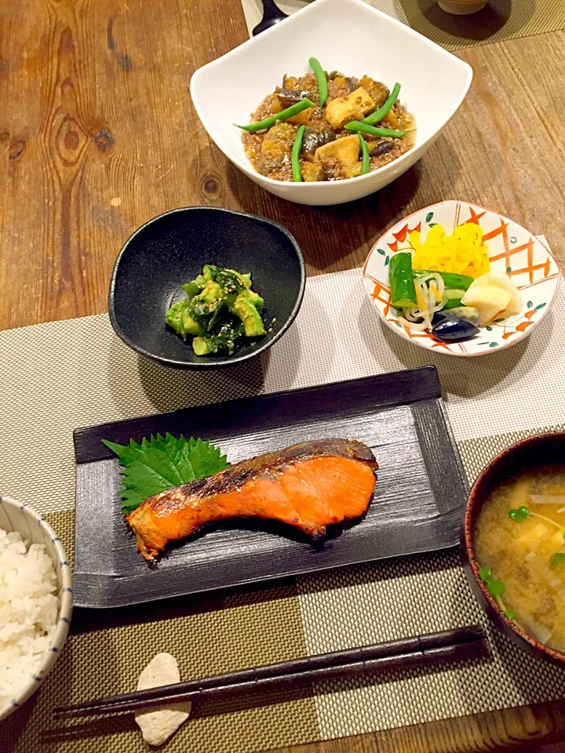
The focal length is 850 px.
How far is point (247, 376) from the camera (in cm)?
52.6
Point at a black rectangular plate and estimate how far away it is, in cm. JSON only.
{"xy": [265, 545], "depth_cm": 45.7}
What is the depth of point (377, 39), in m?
0.603
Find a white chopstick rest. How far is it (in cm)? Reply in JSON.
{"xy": [164, 715], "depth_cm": 42.9}
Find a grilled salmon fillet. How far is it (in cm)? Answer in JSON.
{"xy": [264, 493], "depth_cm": 45.6}
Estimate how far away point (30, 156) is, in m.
0.647
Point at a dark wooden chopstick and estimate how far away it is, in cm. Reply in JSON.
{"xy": [298, 672], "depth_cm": 43.0}
